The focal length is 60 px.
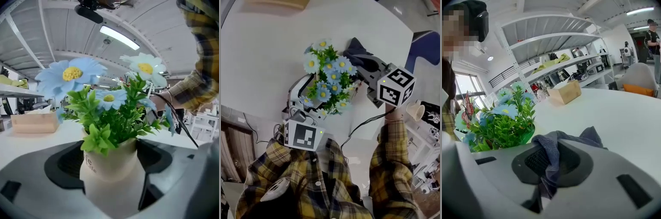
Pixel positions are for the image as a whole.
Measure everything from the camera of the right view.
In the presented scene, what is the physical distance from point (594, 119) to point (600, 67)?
1625 millimetres

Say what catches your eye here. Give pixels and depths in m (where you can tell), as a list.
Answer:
- standing person [654,38]
- wooden tissue box [564,91]: 0.294 m
- dark grey-blue cloth [586,136]

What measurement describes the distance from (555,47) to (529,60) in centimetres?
58.4

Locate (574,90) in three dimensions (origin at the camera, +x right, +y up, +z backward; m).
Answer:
(0.114, 0.095, -0.305)

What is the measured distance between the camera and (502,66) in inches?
206.16

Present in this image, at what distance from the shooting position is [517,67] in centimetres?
56.4

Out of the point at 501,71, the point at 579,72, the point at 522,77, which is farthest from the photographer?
the point at 501,71

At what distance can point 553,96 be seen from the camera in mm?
429

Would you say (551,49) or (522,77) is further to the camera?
(551,49)

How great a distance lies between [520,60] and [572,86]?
3.837 feet

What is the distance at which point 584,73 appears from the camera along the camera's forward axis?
994 mm

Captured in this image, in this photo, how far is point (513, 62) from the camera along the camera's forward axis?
0.53 metres

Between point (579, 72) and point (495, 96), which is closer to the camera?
point (579, 72)

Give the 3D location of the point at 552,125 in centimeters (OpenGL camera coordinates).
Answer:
(0.2, -5.8, -23.1)

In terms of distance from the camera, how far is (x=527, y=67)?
626.6 centimetres

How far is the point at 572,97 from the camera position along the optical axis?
0.31 metres

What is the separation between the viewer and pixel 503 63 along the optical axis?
509.3 centimetres

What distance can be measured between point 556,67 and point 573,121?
730 millimetres
